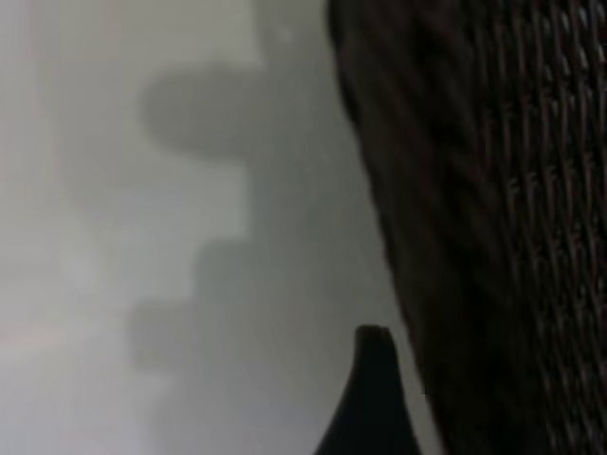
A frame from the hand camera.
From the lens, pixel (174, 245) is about 21 centimeters away.
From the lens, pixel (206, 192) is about 21 centimeters away.
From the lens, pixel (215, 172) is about 21 centimeters away.
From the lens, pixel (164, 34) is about 20 centimeters away.
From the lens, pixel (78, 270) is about 21 centimeters away.
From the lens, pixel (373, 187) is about 21 centimeters away.
